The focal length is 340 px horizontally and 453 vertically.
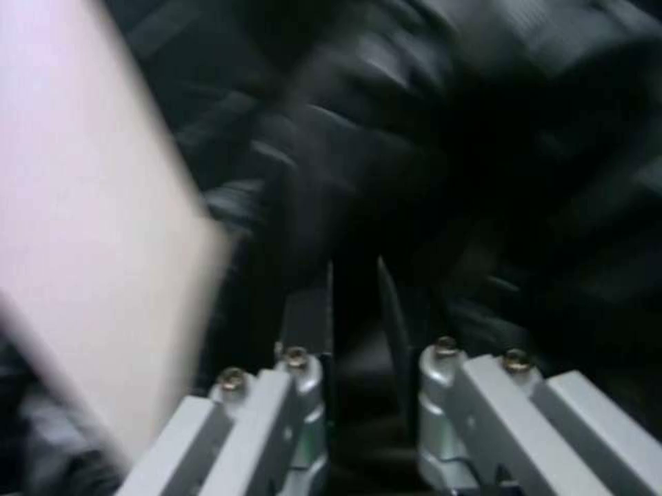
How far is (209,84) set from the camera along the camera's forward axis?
34.8 centimetres

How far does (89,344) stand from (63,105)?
0.326 m

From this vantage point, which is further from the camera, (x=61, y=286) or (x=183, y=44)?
(x=61, y=286)

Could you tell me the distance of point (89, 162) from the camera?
461mm

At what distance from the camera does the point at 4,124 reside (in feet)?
1.481

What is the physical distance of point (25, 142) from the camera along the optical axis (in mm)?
458

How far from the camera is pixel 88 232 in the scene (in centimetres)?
50.5

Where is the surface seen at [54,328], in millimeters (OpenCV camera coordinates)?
(-494, 107, 589)

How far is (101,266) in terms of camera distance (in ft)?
1.731

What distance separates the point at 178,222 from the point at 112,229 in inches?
4.27

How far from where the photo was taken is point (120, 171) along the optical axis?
0.462 metres

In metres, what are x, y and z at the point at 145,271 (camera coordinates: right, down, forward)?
(-0.294, 0.027, 0.524)

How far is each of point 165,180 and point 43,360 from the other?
0.394 metres

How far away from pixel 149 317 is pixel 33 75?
11.72 inches

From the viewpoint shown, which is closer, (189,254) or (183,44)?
(183,44)

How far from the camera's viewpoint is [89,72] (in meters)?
0.414

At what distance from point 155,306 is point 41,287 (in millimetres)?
197

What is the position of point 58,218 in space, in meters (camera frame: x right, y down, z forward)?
(-0.414, -0.034, 0.500)

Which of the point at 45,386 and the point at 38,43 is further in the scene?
the point at 45,386

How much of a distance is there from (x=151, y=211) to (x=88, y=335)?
25.4cm

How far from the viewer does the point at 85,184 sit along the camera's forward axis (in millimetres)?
475
